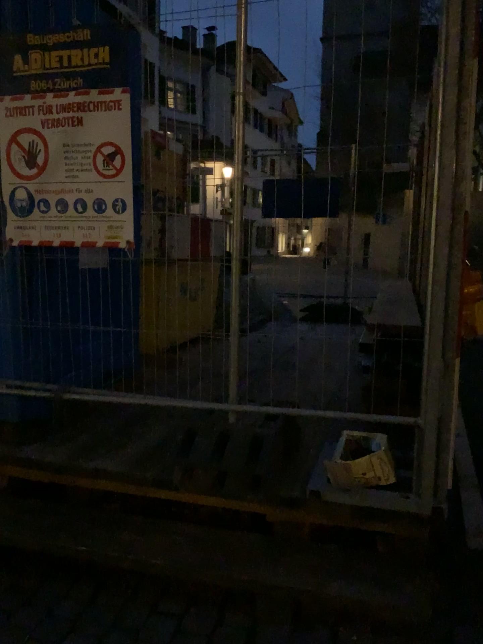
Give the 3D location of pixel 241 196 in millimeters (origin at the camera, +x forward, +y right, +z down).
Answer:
(2041, 4, -453)

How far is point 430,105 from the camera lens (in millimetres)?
1791

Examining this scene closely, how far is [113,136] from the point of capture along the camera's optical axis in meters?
2.13

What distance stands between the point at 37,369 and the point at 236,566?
125cm

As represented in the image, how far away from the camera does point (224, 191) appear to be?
2.05 m

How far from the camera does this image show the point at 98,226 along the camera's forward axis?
220 centimetres

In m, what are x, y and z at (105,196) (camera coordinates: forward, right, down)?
(2.18, -0.55, -0.48)

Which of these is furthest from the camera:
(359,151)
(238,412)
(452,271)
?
(238,412)

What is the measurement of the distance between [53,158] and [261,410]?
1332 mm

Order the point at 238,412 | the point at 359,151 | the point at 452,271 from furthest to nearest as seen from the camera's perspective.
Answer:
the point at 238,412, the point at 359,151, the point at 452,271

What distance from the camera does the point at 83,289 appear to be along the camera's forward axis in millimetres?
2289

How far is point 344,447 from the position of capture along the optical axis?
240 cm

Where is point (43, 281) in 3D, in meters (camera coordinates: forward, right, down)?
(2.36, -0.87, -0.15)

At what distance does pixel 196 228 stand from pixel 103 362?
5.82 feet

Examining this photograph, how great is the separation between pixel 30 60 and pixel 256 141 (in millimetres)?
998

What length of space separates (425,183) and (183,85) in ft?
3.19

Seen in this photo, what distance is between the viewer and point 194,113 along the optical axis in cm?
205

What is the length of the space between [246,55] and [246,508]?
5.50ft

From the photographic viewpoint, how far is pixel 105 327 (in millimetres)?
2270

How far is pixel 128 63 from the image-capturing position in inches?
81.1

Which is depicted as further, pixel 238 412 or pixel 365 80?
pixel 238 412

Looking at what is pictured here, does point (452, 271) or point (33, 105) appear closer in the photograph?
point (452, 271)
